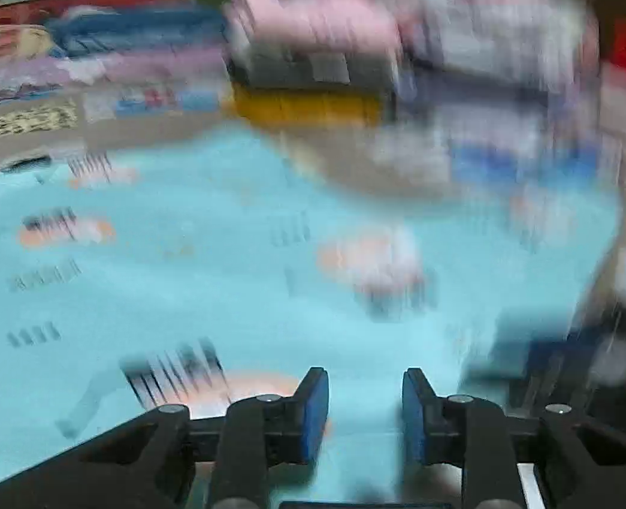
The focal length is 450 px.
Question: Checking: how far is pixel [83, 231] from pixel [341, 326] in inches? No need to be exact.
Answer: about 7 inches

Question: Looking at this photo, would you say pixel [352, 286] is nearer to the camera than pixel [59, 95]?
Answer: yes

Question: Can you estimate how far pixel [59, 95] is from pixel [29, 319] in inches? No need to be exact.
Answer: about 40 inches

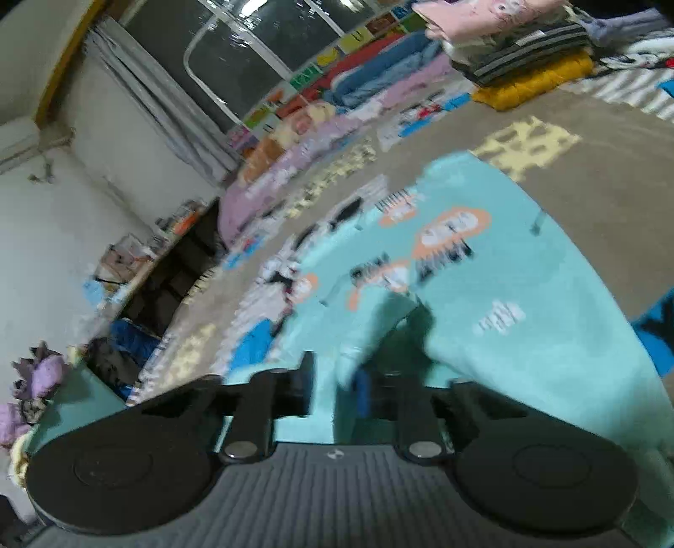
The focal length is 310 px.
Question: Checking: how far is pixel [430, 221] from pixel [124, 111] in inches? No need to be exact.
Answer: about 87 inches

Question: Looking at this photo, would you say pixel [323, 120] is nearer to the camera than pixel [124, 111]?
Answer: yes

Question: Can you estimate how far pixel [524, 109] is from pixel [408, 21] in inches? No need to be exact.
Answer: about 56 inches

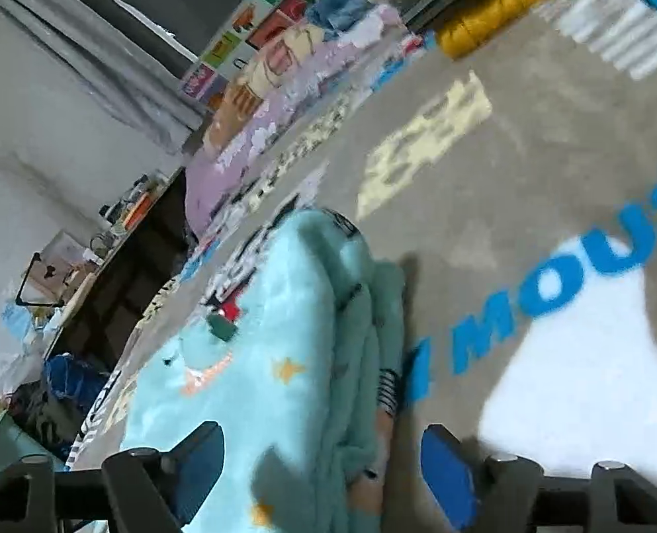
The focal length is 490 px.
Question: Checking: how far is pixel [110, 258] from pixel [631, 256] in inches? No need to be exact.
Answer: about 67 inches

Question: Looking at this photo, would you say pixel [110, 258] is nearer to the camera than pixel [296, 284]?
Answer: no

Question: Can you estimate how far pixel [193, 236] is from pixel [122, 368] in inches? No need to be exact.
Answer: about 38 inches

